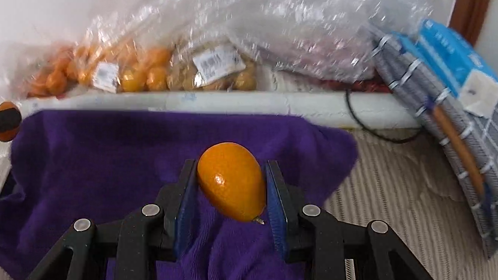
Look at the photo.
Q1. Which lies at a shorter distance from the camera: the purple towel or the small orange seen at 229,174?
A1. The small orange.

Q2. What is the true 3D distance from the purple towel seen at 98,166 to the small orange seen at 229,174?
A2. 18.3 centimeters.

Q3. How wide is the small orange seen at 229,174 where the fingers would close on it?
A3. 2.9 centimeters.

